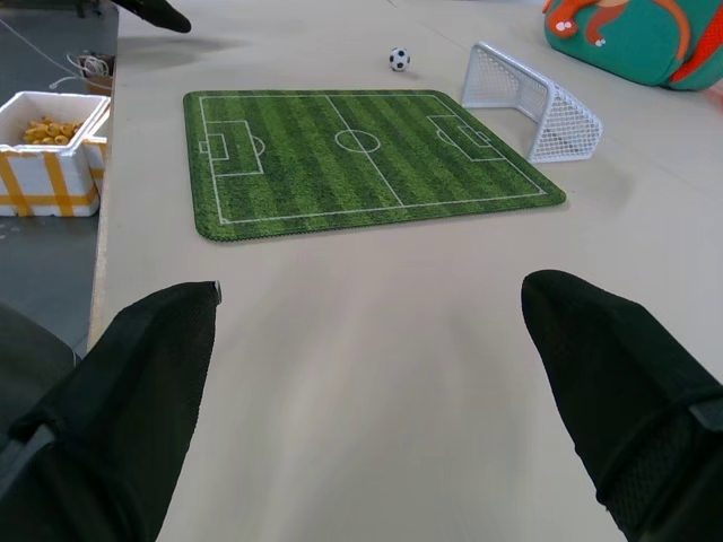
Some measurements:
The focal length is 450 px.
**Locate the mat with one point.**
x=362, y=158

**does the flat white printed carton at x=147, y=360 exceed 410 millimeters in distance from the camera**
I can't tell, because I don't see any flat white printed carton.

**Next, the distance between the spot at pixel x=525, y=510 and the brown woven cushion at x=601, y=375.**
I can't tell, because I don't see any brown woven cushion.

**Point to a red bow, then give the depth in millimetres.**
This photo doesn't show any red bow.

